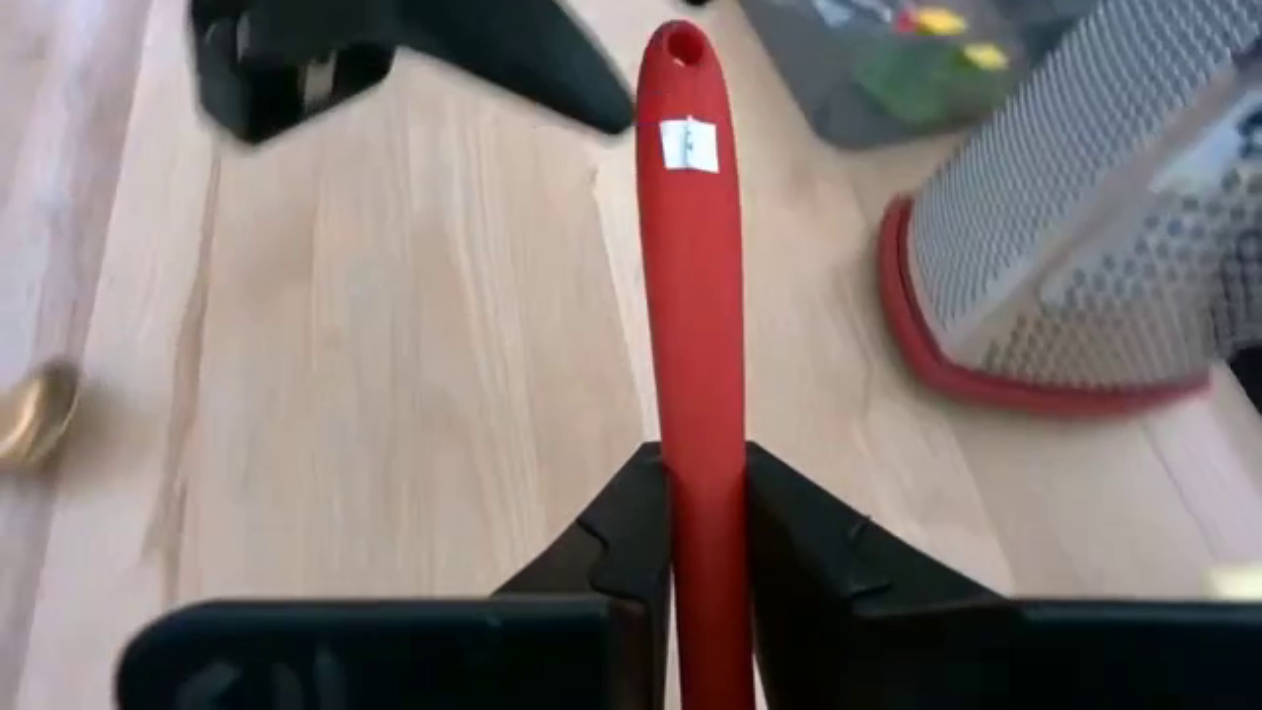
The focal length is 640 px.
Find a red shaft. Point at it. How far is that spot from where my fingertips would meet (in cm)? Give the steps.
Where the fingertips would meet: pixel (696, 467), depth ≈ 10.9 cm
Red shaft: pixel (691, 190), depth ≈ 10.6 cm
Forward = object depth - fingertip depth = 10.6 - 10.9 = -0.3 cm
Right of the fingertips ≈ -0.1 cm
Down from the fingertips ≈ -4.7 cm
Distance = √(forward² + right² + down²) = √((-0.3)² + (-0.1)² + (-4.7)²) = 4.7 cm
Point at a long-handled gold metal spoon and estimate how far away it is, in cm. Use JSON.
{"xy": [42, 401], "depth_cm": 25.3}
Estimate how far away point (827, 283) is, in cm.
32.5
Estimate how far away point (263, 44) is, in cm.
14.0
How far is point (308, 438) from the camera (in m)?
0.271
